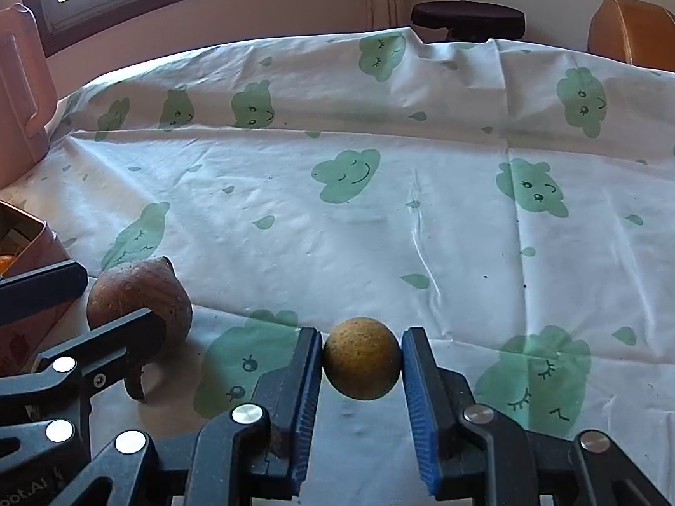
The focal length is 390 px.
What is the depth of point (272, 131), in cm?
31.8
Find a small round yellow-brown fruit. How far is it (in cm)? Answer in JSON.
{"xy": [361, 358], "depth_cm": 11.0}
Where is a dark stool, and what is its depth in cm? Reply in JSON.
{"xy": [468, 20], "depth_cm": 160.7}
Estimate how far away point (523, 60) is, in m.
0.285
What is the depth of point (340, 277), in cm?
19.1
